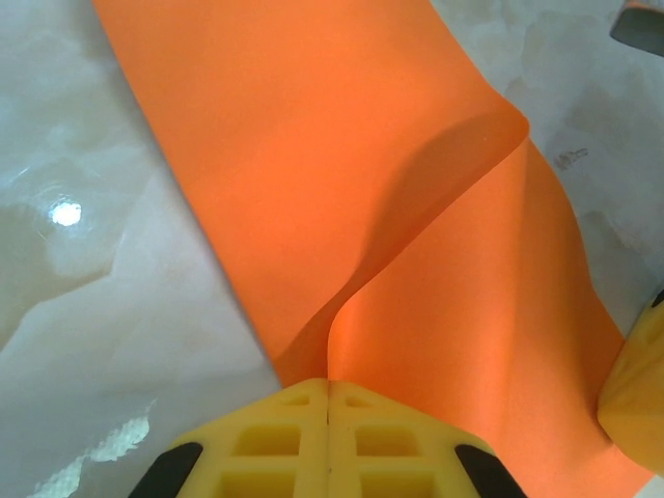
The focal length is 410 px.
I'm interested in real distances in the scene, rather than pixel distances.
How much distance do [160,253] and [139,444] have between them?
0.136 ft

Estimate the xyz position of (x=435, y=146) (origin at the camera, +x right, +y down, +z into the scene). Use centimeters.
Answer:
(3.1, -3.0, 11.6)

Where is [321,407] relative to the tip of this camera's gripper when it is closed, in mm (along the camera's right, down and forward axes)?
(-2, -5, -16)

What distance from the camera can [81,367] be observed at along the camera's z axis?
86mm

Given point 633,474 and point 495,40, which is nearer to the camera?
point 633,474

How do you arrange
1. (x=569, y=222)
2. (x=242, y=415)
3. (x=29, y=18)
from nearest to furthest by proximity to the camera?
(x=242, y=415)
(x=29, y=18)
(x=569, y=222)

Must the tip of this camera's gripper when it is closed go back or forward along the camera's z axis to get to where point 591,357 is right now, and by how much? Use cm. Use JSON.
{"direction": "forward", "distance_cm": 2.2}

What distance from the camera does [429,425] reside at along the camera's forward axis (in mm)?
70

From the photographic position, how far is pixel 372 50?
0.12 m

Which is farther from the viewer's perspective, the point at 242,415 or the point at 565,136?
the point at 565,136

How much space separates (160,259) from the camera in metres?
0.09

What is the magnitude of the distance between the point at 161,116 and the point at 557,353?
122 millimetres

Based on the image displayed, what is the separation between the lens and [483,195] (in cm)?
11.5

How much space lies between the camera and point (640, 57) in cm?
15.0

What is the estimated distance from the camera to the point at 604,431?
4.37 inches

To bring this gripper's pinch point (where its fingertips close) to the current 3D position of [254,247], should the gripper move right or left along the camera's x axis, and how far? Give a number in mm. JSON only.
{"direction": "left", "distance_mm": 18}

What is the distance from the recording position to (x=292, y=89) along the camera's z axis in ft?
0.36

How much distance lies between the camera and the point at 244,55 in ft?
0.35

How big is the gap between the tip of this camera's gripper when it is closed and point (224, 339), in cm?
2.8

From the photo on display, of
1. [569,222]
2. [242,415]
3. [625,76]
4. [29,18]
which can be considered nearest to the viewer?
[242,415]

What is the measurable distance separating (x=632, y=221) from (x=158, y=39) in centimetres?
15.3

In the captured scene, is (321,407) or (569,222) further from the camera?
(569,222)

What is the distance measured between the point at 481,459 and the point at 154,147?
0.311 ft

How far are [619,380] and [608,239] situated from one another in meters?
0.04

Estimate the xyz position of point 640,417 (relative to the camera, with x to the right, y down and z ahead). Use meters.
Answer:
(0.075, 0.039, 0.096)

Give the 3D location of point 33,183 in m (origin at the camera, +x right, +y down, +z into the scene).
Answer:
(-0.066, -0.016, 0.091)

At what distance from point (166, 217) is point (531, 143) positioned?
11.0 cm
